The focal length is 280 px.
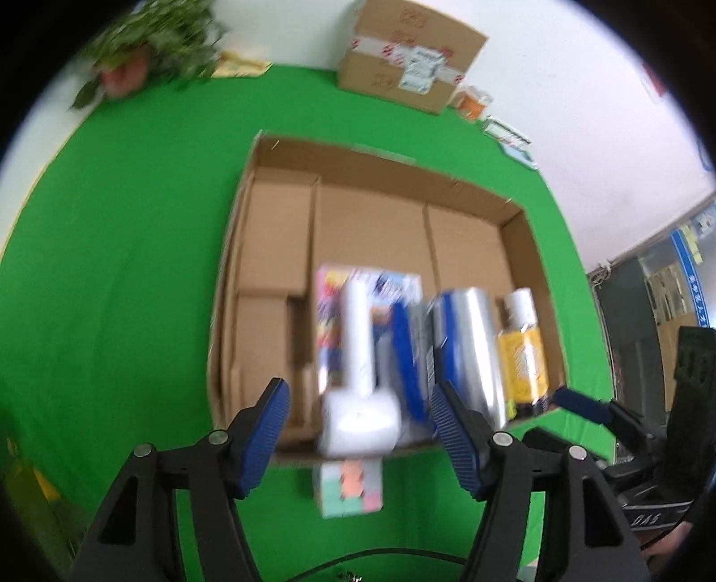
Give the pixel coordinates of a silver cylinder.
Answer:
(476, 344)

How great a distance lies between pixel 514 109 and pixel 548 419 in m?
0.892

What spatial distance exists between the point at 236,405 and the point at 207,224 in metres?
0.238

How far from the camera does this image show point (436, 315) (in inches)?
9.87

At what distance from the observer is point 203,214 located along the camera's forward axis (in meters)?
0.311

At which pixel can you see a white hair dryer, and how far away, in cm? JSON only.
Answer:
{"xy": [358, 381], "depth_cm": 22.5}

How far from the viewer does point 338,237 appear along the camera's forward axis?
35.3 cm

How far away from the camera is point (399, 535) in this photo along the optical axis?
0.253 meters

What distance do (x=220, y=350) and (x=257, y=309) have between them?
5.9 centimetres

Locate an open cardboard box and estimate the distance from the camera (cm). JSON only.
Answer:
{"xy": [528, 250], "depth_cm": 39.3}

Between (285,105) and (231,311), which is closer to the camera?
(231,311)

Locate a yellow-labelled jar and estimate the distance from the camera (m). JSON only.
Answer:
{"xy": [521, 358], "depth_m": 0.284}

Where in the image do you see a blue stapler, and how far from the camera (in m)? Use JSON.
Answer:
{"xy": [410, 363], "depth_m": 0.239}

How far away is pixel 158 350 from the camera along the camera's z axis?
0.246 meters

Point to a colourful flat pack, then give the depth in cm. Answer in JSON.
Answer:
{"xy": [331, 305], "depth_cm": 28.0}

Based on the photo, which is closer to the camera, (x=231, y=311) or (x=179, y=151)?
(x=231, y=311)

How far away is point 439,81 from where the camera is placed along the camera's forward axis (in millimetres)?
479

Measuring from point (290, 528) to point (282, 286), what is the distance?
266 millimetres

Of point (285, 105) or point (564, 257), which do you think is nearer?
point (285, 105)

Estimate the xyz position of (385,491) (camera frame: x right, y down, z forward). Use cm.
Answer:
(3.3, 21.3, 27.0)

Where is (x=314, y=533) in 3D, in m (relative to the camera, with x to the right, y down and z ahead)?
(-0.047, 0.251, 0.231)

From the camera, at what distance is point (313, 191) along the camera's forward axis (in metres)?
0.302

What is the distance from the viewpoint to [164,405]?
23.0 centimetres
